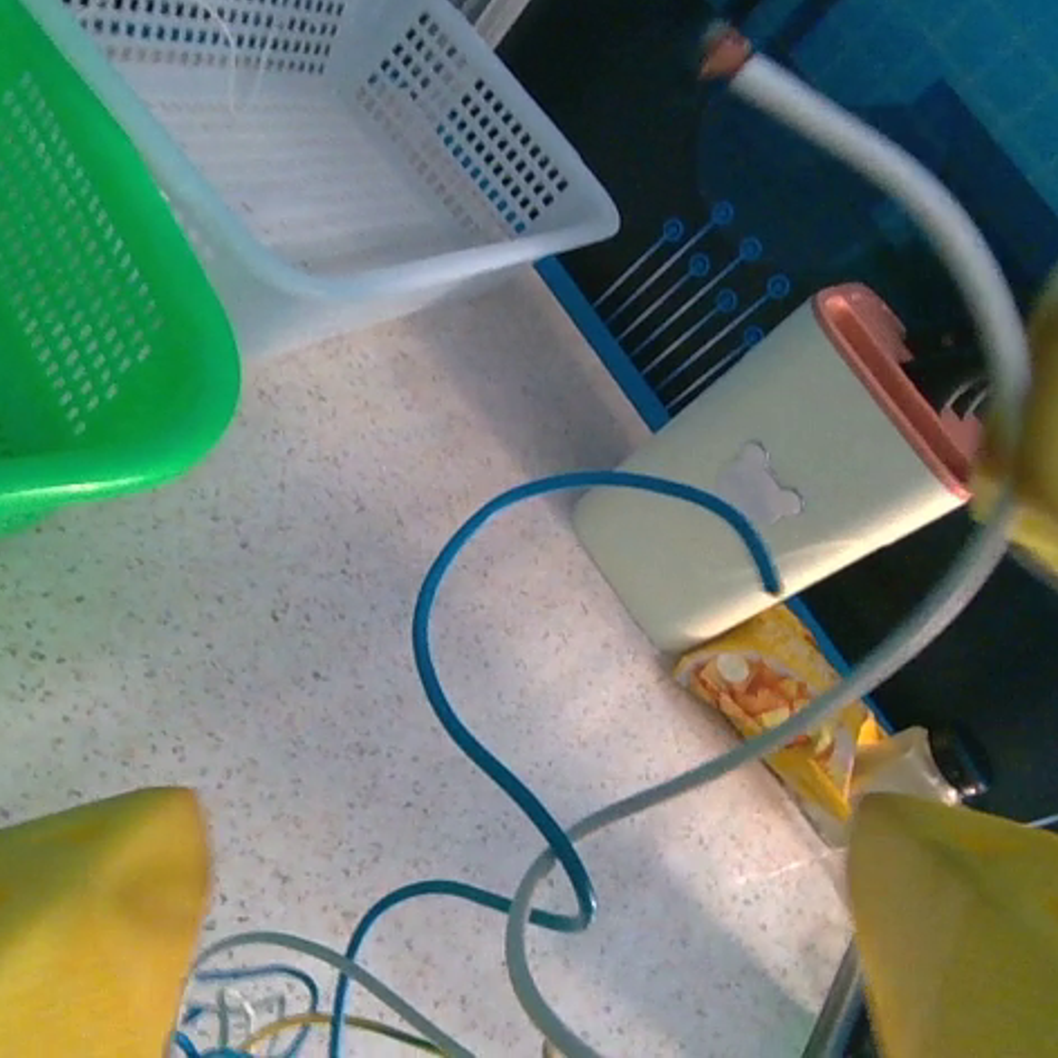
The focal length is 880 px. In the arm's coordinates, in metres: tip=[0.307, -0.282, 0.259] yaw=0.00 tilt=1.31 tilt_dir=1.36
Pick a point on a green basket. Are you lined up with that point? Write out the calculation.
Green basket: at (14, 350)
Where the gripper would land if lowered straight down: below the picture
Gap right in the picture ≈ -0.093 m
Gap up in the picture ≈ 0.254 m
Picture right, in the arm's axes = (cos(yaw), sin(yaw)) = (cos(0.00), sin(0.00)) = (1.000, 0.000)
Picture up, in the arm's axes = (-sin(yaw), cos(yaw)) = (0.000, 1.000)
Move = gap right × picture right + gap up × picture up = -0.093 × (1.000, 0.000) + 0.254 × (0.000, 1.000) = (-0.093, 0.254) m
Target = tip + move = (0.307, -0.282) + (-0.093, 0.254) = (0.214, -0.028) m
Distance to move = √((-0.093)² + 0.254²) = 0.270 m
Lined up (within 0.02 m)? 0.270 ≥ 0.02, so no
